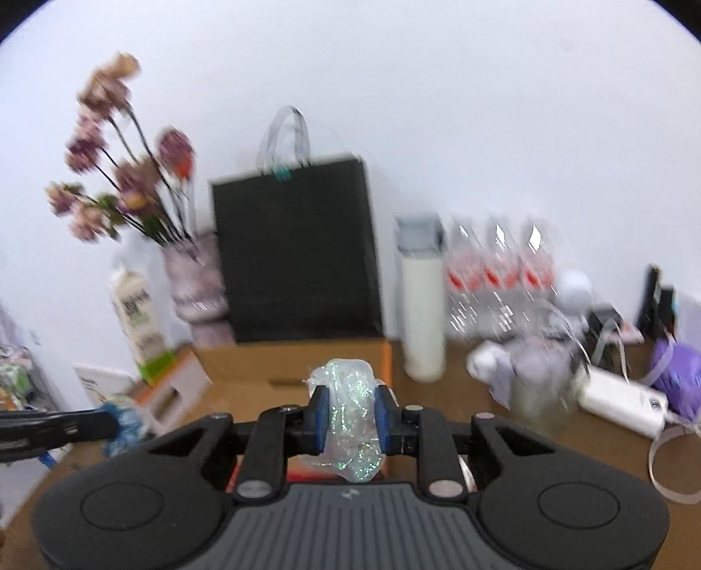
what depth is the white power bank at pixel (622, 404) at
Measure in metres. approx. 0.295 metres
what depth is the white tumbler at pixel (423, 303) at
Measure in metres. approx. 0.419 metres
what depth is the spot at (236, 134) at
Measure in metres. approx. 0.508 metres
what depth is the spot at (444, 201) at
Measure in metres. approx. 0.496 metres
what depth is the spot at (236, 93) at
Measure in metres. approx. 0.472 metres
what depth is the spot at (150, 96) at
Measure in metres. approx. 0.489 metres
